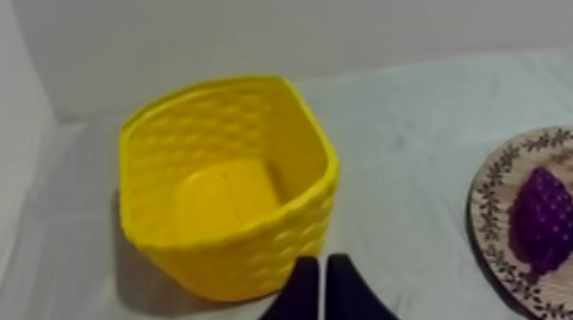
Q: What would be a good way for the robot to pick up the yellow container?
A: Open the fingers, lower one inside and one outside the rim, then grip the wall gently.
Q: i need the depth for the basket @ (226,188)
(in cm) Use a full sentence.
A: In camera coordinates, the basket @ (226,188) has a depth of 54.8 centimeters.
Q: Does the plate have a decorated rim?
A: Yes, a leafy pattern
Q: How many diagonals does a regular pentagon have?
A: A regular pentagon has five diagonals.
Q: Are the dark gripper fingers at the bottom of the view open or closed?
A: Closed, or very nearly so
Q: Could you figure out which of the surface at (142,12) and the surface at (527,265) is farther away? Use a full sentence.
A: Between the surface at (142,12) and the surface at (527,265), the object deeper in the scene is the surface at (142,12).
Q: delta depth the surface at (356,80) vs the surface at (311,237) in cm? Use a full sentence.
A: The distance from the camera to the surface at (356,80) exceeds that to the surface at (311,237) by 31.0 centimeters.
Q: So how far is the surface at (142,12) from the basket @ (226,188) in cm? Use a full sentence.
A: From the surface at (142,12) to the basket @ (226,188) it is 30.0 centimeters.
